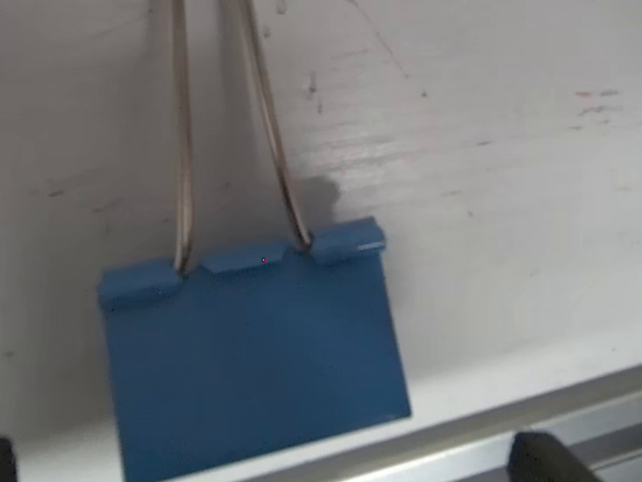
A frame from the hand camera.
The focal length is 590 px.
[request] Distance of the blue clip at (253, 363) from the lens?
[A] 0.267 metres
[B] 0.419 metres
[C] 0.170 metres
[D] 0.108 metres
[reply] [D]
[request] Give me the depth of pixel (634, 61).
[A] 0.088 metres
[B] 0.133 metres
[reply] [B]
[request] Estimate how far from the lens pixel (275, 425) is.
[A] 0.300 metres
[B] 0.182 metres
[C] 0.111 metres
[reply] [C]
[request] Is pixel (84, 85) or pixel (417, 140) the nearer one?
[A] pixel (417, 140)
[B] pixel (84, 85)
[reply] [B]
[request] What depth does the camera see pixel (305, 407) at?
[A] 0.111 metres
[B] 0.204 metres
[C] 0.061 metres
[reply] [A]
